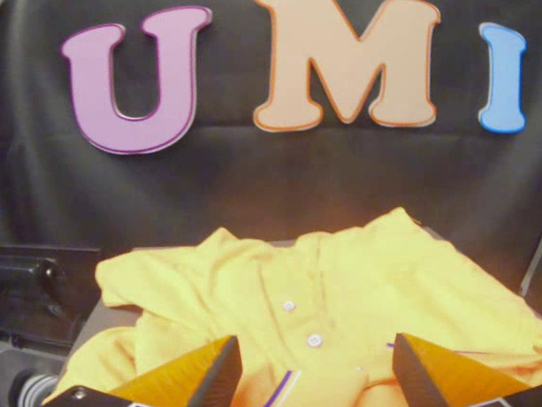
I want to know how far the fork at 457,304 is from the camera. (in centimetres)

This image doesn't seem to have a fork in it.

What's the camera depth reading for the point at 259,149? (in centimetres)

53.7 cm

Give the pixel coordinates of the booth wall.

317,173

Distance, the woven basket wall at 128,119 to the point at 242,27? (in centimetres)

This photo doesn't show any woven basket wall.

